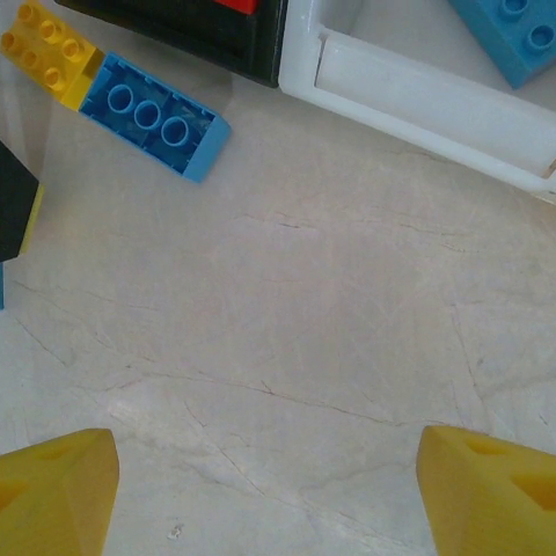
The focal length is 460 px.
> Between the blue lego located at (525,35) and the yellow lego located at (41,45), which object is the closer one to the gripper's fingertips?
The blue lego
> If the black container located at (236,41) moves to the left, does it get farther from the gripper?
Yes
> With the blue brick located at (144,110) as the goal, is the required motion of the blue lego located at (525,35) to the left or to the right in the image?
Left
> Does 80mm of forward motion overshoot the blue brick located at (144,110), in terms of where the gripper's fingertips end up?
No
